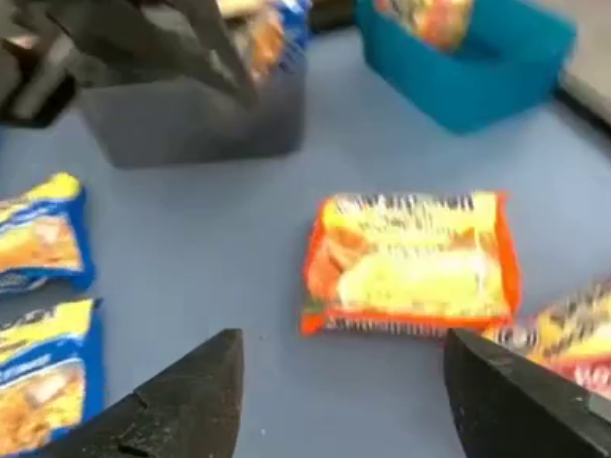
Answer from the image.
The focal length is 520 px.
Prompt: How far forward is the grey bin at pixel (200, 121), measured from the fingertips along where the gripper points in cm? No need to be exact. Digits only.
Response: 33

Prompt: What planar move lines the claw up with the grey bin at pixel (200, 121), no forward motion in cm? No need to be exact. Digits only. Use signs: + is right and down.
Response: [-9, -2]

